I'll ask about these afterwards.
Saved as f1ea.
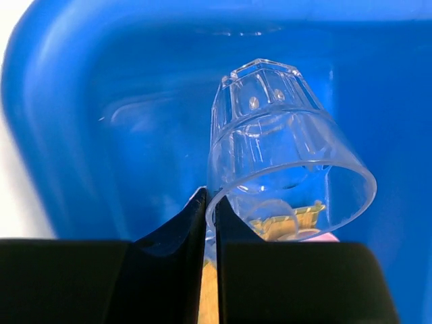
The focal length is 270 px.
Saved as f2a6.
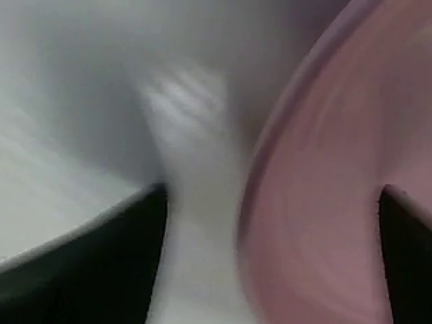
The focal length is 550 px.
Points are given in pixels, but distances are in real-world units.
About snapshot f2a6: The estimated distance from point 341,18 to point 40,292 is 7.9 cm.
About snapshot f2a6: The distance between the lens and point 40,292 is 8.2 cm.
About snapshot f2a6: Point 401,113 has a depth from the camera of 13.0 cm.
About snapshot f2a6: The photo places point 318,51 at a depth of 12.0 cm.
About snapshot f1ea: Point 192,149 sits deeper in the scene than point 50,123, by 7.5 cm.
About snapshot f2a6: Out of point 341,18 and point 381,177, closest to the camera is point 341,18.
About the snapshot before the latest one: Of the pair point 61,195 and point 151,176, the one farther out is point 151,176.
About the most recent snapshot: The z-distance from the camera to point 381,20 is 11.1 cm.
